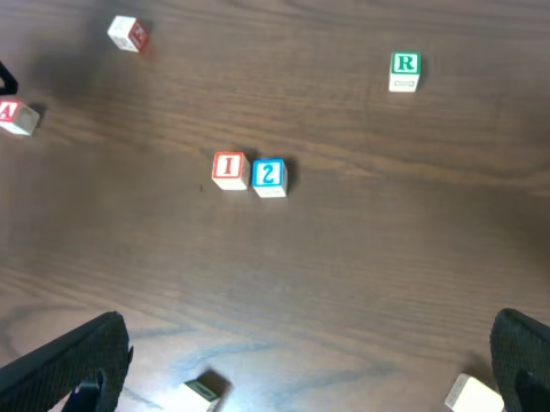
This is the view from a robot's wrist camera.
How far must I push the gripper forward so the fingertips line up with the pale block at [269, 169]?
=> approx. 280 mm
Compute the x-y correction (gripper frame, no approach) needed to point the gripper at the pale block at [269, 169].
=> left 36 mm / down 52 mm
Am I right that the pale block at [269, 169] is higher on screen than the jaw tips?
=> yes
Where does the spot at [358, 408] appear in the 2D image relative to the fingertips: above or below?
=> below
